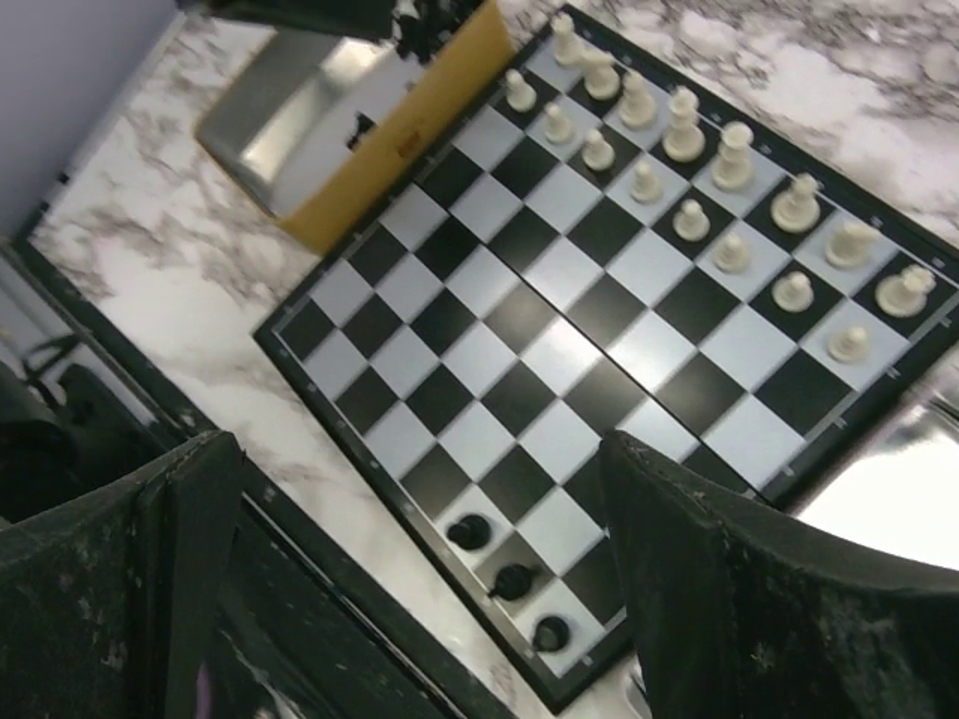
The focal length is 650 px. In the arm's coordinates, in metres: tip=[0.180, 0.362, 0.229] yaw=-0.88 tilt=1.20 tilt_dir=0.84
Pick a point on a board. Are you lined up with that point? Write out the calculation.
Board: at (513, 322)
Where the gripper would land if lowered straight down: (568, 508)
Gap right in the image: about -0.023 m
Gap up in the image: about 0.099 m
Image right, in the arm's axes = (cos(yaw), sin(yaw)) = (cos(-0.88), sin(-0.88)) = (0.637, -0.771)
Image up, in the arm's axes = (-sin(yaw), cos(yaw)) = (0.771, 0.637)
Move = gap right * image right + gap up * image up = -0.023 * (0.637, -0.771) + 0.099 * (0.771, 0.637) = (0.062, 0.081) m
Goal = tip + move = (0.180, 0.362) + (0.062, 0.081) = (0.242, 0.443) m
Distance to move = sqrt(0.062^2 + 0.081^2) = 0.102 m
Lined up (within 0.02 m)? 0.102 >= 0.02, so no
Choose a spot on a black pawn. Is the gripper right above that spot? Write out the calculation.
Black pawn: at (553, 635)
Where the gripper would land if lowered straight down: (568, 508)
Gap right in the image: about -0.010 m
Gap up in the image: about -0.059 m
Image right, in the arm's axes = (cos(yaw), sin(yaw)) = (cos(-0.88), sin(-0.88)) = (0.637, -0.771)
Image up, in the arm's axes = (-sin(yaw), cos(yaw)) = (0.771, 0.637)
Move = gap right * image right + gap up * image up = -0.010 * (0.637, -0.771) + (-0.059) * (0.771, 0.637) = (-0.052, -0.030) m
Goal = tip + move = (0.180, 0.362) + (-0.052, -0.030) = (0.128, 0.332) m
Distance to move = sqrt((-0.052)^2 + (-0.030)^2) = 0.060 m
Lined up (within 0.02 m)? 0.060 >= 0.02, so no
